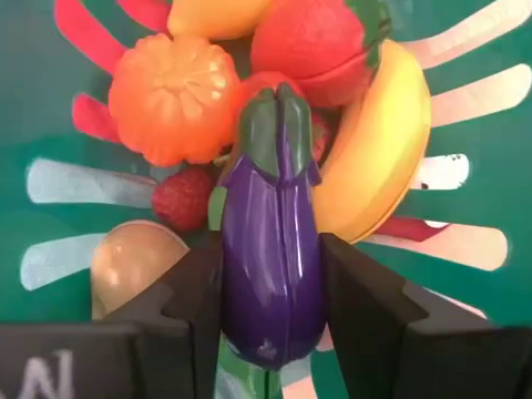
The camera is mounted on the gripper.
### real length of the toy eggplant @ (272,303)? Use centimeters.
7.7

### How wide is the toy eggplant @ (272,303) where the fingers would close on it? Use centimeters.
2.5

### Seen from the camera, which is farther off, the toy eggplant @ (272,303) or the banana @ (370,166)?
banana

